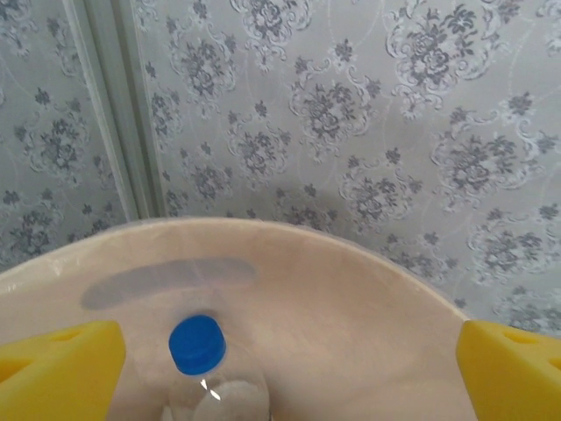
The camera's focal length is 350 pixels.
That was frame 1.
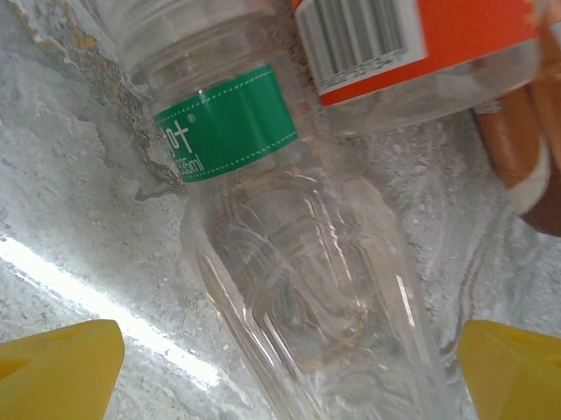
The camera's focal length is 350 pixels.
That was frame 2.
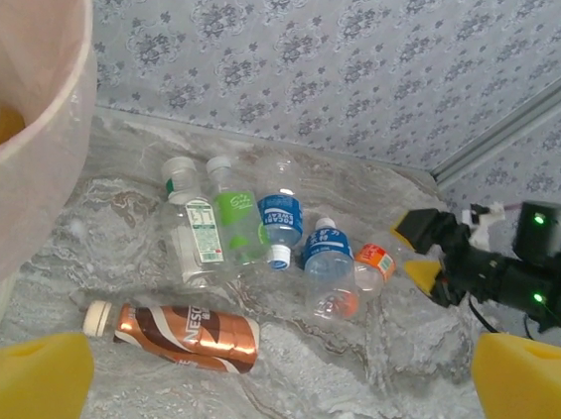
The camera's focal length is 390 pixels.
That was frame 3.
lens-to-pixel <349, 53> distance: 55.4 centimetres
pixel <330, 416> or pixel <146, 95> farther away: pixel <146, 95>
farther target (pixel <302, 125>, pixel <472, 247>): pixel <302, 125>
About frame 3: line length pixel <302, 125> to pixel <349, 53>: 15.4 centimetres
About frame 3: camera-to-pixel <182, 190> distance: 45.9 centimetres
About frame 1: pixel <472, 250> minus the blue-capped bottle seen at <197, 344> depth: 10.0 centimetres
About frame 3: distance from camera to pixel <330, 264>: 50.4 centimetres
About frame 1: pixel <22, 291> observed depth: 13.8 centimetres
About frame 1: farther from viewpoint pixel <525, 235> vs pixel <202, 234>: pixel <525, 235>
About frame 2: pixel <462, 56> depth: 7.4 centimetres
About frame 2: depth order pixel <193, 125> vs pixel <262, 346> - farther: pixel <262, 346>
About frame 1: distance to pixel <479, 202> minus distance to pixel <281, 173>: -6.6 centimetres
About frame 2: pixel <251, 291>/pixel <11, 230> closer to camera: pixel <11, 230>
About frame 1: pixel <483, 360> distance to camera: 8.2 centimetres
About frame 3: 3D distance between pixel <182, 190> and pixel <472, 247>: 36.1 centimetres
